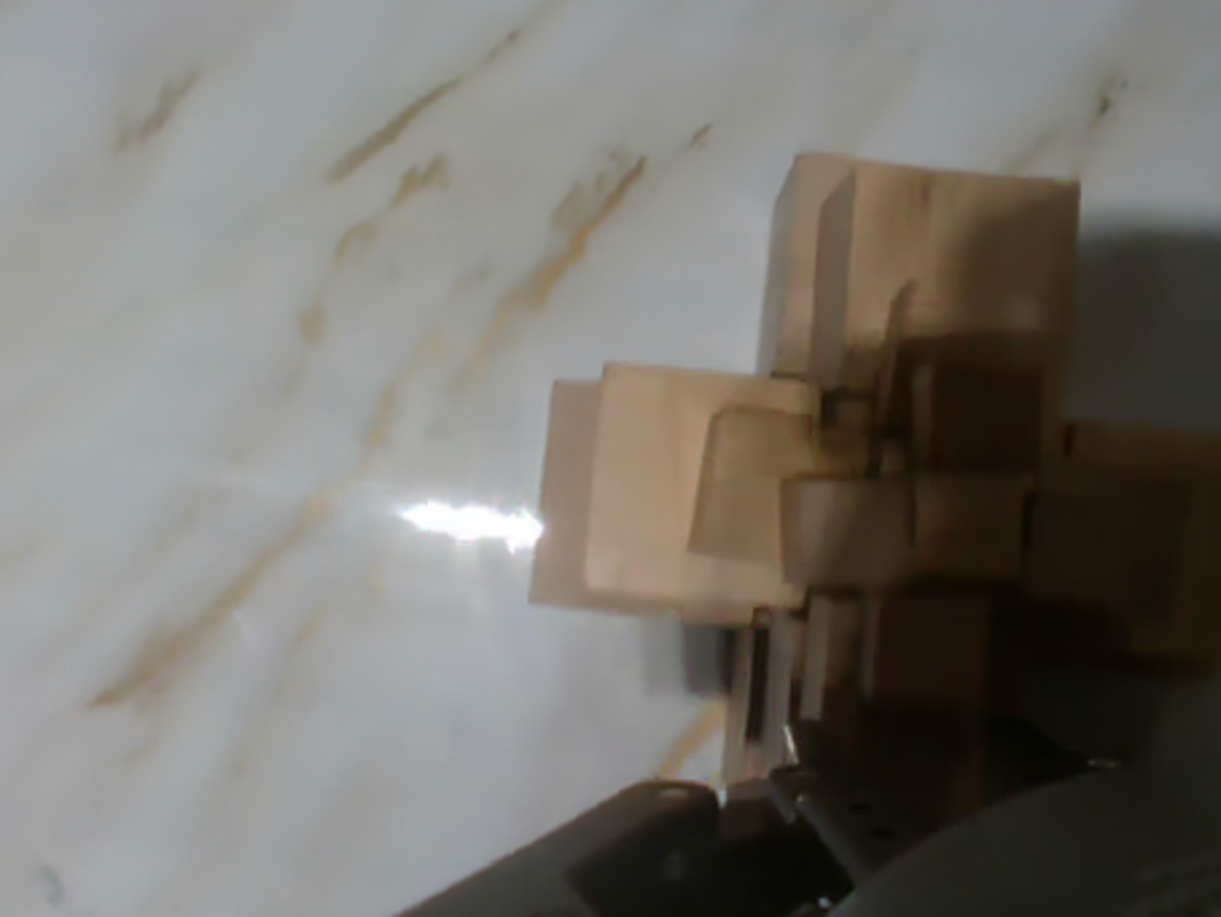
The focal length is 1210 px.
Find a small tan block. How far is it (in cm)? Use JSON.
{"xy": [840, 517], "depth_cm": 21.1}
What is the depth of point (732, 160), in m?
0.37
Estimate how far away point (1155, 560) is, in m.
0.22
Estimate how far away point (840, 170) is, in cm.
30.4
